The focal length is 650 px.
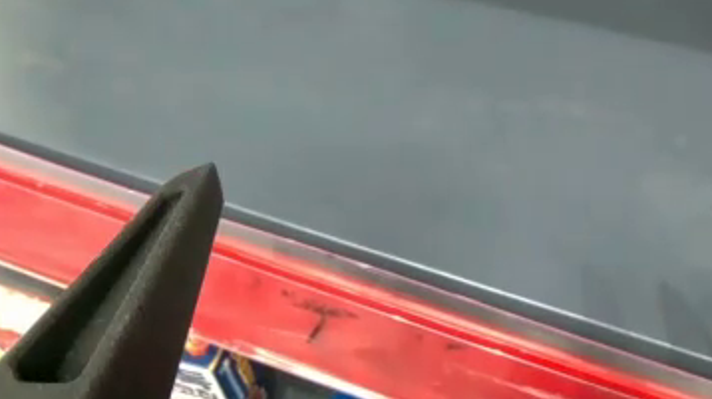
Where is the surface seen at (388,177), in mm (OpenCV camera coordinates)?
(10, -7, 206)

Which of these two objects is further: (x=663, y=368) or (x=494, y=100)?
(x=494, y=100)

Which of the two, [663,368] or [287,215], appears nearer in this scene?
[663,368]

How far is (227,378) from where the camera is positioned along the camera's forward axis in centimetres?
48.5

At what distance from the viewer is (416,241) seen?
0.190 m

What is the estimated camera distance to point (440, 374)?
0.609ft

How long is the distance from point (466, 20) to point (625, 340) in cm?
13.9

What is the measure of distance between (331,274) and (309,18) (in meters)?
0.116

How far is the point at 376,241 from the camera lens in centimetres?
19.1

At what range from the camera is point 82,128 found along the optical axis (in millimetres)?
230

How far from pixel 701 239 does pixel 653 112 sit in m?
0.053

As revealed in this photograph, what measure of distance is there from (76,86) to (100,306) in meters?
0.172

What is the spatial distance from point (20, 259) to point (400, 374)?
0.471 ft

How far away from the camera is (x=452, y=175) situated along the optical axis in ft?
0.671

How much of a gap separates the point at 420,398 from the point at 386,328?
0.027 meters

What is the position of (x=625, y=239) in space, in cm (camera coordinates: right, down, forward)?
(7.9, 1.2, 18.5)

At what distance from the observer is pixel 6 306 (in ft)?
1.828

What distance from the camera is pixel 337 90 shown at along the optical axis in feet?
0.763

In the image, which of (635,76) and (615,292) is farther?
(635,76)

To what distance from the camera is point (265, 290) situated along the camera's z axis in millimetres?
197

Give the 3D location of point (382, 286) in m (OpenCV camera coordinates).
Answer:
(0.008, 0.025, 0.185)
